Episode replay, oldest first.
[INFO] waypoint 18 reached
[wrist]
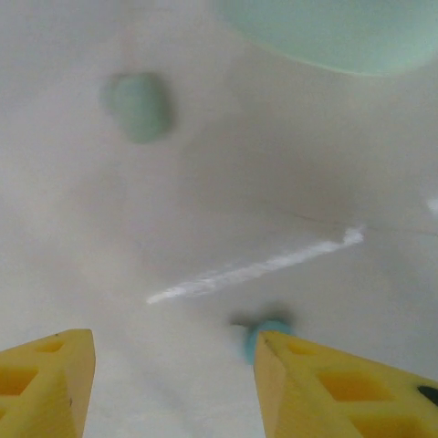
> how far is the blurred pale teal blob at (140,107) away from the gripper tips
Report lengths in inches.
3.0
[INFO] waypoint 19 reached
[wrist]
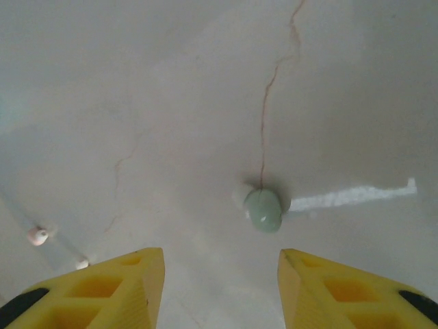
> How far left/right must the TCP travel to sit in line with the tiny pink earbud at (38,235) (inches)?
left by 8.0
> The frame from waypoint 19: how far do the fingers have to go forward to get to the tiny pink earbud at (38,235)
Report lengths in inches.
6.3
